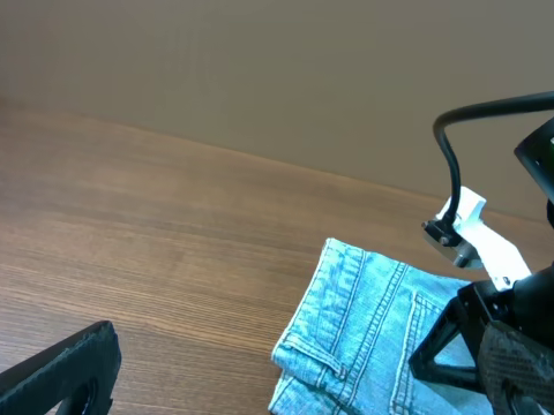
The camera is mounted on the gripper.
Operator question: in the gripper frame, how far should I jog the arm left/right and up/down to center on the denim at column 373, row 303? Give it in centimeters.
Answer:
Right: 6.4cm and down: 15.9cm
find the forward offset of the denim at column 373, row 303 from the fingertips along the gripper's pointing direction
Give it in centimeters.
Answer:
20.1cm
